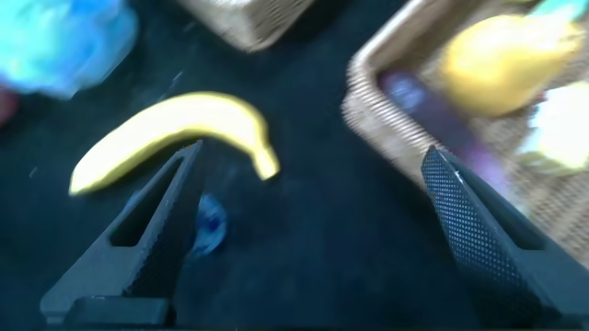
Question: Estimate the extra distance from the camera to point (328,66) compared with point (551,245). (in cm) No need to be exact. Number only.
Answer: 21

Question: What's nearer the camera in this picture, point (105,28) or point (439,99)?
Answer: point (439,99)

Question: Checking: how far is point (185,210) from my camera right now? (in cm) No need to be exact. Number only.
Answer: 10

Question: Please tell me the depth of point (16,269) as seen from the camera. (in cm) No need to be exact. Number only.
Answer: 28

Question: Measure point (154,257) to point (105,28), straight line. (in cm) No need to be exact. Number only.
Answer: 26

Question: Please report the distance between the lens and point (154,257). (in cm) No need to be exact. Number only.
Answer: 8

